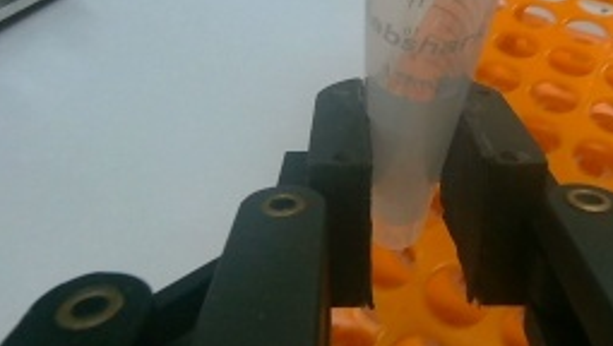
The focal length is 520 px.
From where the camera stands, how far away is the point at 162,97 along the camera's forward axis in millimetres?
279

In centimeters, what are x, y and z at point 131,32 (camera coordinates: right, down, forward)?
(-10.3, -8.4, 31.7)

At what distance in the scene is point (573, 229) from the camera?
0.066m

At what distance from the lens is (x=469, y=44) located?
0.213ft

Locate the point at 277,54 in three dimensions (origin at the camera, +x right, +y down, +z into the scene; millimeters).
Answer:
(-16, -67, 291)

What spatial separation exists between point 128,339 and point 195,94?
230mm

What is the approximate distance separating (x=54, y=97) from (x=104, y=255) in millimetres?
109

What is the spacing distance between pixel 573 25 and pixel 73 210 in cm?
23.1

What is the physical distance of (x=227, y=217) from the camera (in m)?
0.229

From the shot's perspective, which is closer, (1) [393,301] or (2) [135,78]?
(1) [393,301]

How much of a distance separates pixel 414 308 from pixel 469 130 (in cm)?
7.5

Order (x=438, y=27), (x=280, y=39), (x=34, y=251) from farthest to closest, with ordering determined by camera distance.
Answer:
(x=280, y=39) → (x=34, y=251) → (x=438, y=27)

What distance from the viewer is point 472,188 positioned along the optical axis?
81 mm

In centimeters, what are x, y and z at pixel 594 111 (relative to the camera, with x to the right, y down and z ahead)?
(10.6, -2.2, 17.9)

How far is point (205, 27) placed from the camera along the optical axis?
1.025ft

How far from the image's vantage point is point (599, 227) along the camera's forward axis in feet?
0.215

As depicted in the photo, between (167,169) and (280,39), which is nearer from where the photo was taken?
(167,169)

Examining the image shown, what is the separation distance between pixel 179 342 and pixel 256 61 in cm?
23.6

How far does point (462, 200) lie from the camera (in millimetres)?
85

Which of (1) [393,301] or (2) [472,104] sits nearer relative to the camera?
(2) [472,104]

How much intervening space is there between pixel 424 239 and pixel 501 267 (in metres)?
0.077

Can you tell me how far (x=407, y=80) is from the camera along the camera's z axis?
0.071 m

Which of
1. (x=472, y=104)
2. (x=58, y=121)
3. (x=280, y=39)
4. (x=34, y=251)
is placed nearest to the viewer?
(x=472, y=104)
